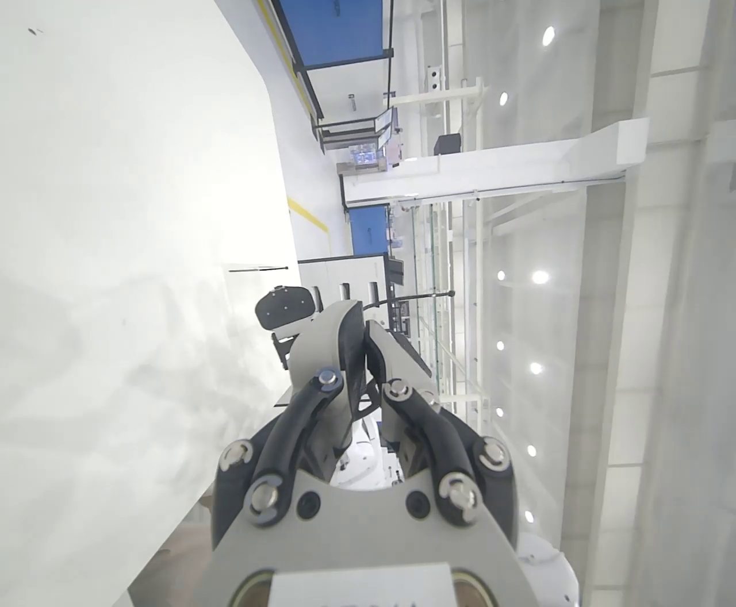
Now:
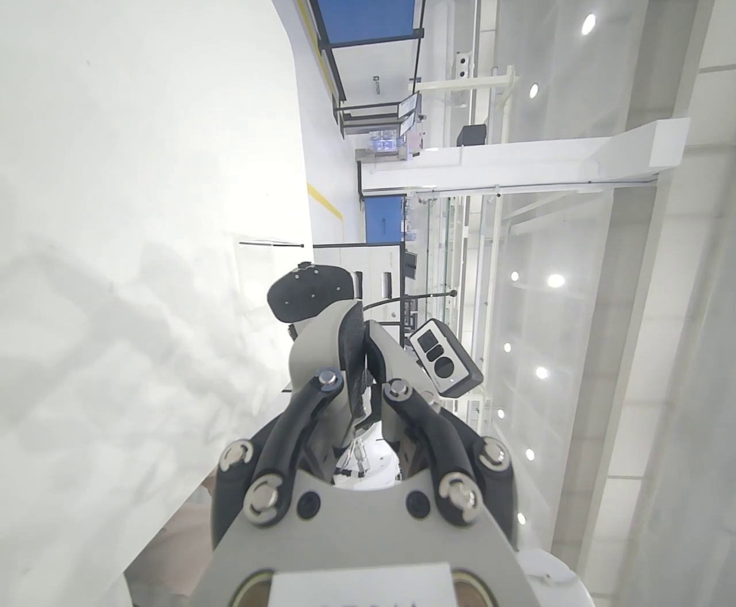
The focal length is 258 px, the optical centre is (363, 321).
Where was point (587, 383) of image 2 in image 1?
[579, 375]
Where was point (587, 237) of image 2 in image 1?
[566, 234]
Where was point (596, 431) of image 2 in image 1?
[593, 422]
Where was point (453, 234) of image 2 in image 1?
[438, 239]
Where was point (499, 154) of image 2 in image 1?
[475, 161]
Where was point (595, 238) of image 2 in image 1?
[573, 234]
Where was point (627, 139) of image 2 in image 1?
[595, 139]
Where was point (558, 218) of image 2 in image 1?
[537, 218]
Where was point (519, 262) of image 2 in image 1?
[504, 261]
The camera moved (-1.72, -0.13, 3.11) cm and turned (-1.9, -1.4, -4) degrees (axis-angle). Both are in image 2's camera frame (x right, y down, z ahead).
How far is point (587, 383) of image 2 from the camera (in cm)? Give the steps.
Match in image 1: (579, 375)
Lens distortion: small
Without the rotation = (579, 375) rotated by (1.9, 1.4, 4) degrees = (584, 382)
Shift in x = 584 - 587 = -3 px, too small to triangulate
Depth ~ 313.1 cm
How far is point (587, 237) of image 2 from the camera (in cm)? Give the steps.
Match in image 1: (566, 234)
Lens distortion: small
Without the rotation = (566, 234) rotated by (1.9, 1.4, 4) degrees = (585, 238)
Shift in x = 585 - 587 = -2 px, too small to triangulate
Depth ~ 303.3 cm
